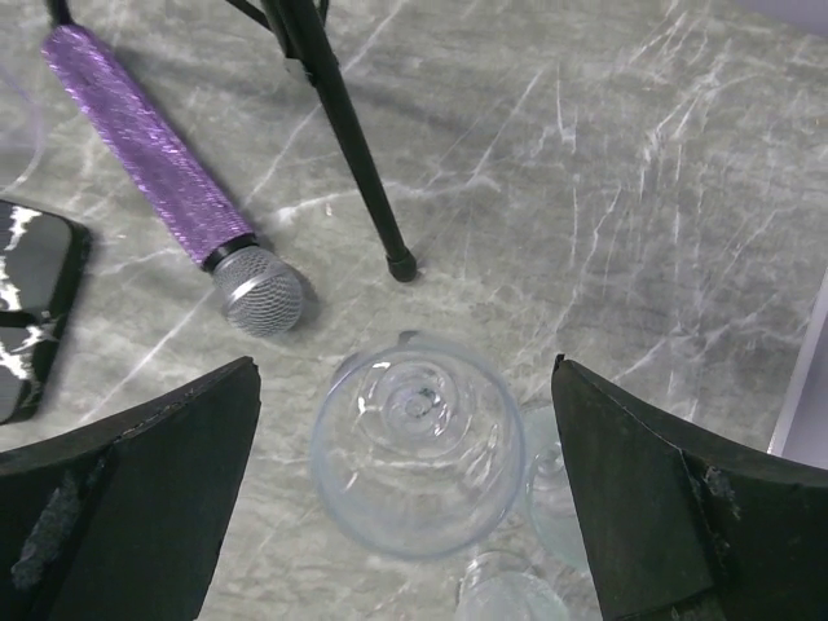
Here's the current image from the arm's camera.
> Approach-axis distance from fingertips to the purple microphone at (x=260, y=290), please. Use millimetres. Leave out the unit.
117
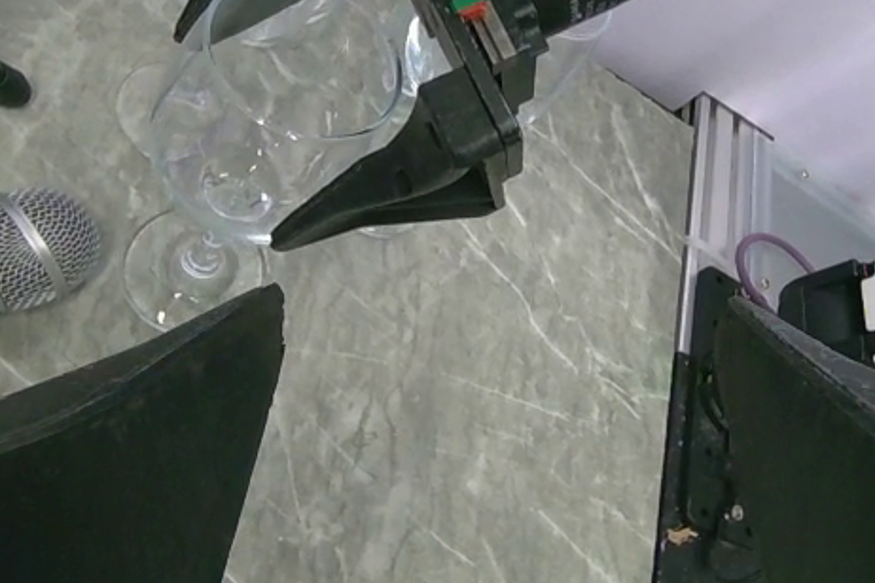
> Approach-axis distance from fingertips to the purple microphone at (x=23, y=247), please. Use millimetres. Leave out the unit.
99
